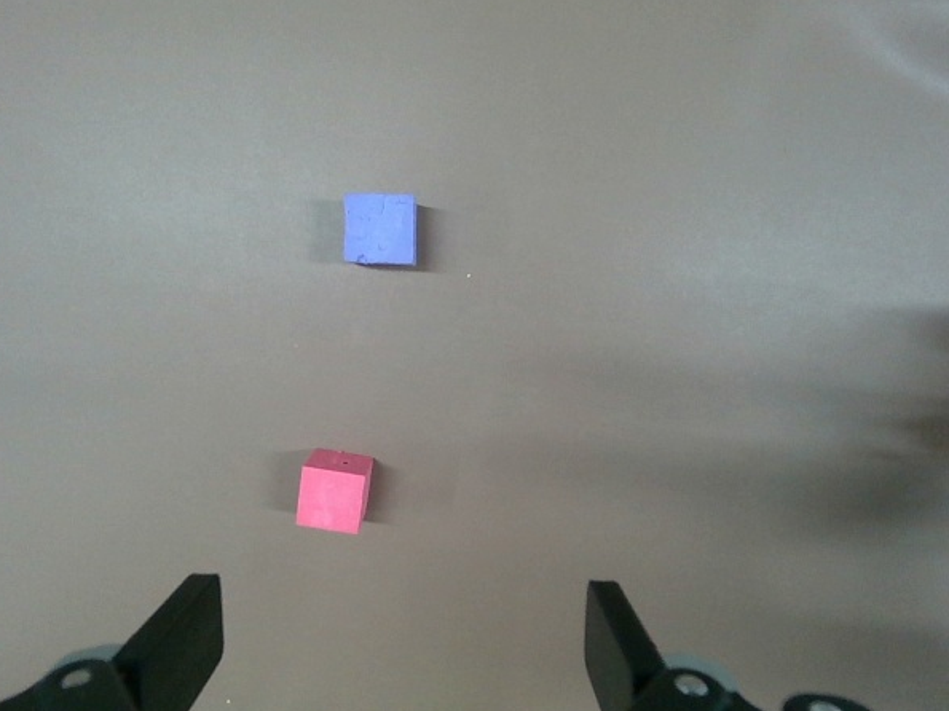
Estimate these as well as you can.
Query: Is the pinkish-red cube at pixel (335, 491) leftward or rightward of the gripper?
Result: I'd say left.
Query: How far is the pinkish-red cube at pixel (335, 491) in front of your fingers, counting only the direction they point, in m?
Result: 0.410 m along the approach axis.
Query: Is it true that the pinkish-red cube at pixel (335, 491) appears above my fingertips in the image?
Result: Yes.
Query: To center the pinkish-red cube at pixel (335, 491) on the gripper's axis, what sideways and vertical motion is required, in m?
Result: It's 0.091 m to the left and 0.077 m down.
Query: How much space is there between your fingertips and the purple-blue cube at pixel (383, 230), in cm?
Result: That's about 42.6 cm.
